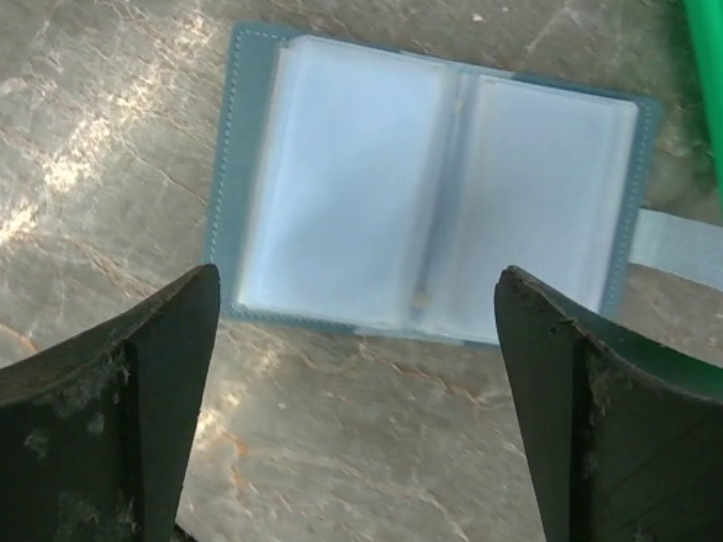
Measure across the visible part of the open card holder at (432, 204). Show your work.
True size ≈ 18.0 cm
Opposite edges: (215, 167), (710, 225)
Size in the image = √((710 - 215)² + (225 - 167)²) = 498 px
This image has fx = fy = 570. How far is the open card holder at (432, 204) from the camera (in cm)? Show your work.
Distance from the camera = focal length × true size / size in the image = 570 × 18.0 / 498 = 20.6 cm
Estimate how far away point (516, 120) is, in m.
0.205
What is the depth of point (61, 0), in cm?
19.2
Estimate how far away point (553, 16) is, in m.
0.210
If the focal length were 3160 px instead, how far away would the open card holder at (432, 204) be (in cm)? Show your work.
Distance from the camera = focal length × true size / size in the image = 3160 × 18.0 / 498 = 114.2 cm
